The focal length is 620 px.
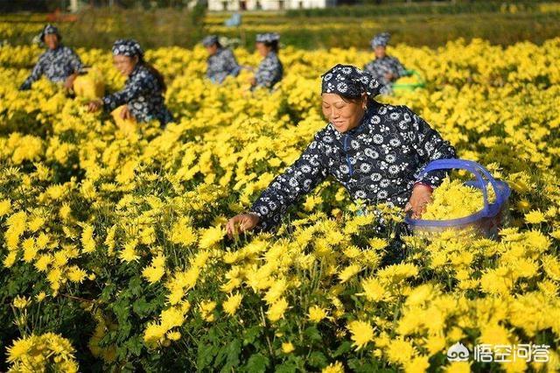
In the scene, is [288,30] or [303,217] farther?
[288,30]

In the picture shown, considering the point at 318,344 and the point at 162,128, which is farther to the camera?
the point at 162,128

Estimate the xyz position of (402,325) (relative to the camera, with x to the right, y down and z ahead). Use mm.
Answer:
(395, 446, 1977)

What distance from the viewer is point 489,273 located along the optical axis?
7.47 ft

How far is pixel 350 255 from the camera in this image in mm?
2598

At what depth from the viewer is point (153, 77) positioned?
6547mm

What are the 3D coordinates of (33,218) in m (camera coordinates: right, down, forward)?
(-1.42, 0.18, 3.54)

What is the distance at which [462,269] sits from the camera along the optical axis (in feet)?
7.96

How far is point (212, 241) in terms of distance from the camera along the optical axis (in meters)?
2.62

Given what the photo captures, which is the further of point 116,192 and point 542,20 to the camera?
point 542,20

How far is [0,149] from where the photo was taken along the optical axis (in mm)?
5469

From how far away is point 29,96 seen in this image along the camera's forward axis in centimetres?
730

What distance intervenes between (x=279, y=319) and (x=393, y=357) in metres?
0.47

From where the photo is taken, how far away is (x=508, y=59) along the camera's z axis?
36.7 feet

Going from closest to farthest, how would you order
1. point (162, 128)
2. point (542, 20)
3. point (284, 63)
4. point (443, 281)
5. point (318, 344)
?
1. point (318, 344)
2. point (443, 281)
3. point (162, 128)
4. point (284, 63)
5. point (542, 20)

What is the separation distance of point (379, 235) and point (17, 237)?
6.52 feet

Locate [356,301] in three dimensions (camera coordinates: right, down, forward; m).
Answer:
(0.29, 0.43, 2.32)

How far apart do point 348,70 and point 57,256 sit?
180 cm

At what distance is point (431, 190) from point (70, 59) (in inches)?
287

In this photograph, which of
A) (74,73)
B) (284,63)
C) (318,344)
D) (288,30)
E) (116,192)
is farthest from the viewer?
(288,30)

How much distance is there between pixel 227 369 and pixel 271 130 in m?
3.08

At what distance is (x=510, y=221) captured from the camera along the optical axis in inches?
132

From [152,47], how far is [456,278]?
17.1m
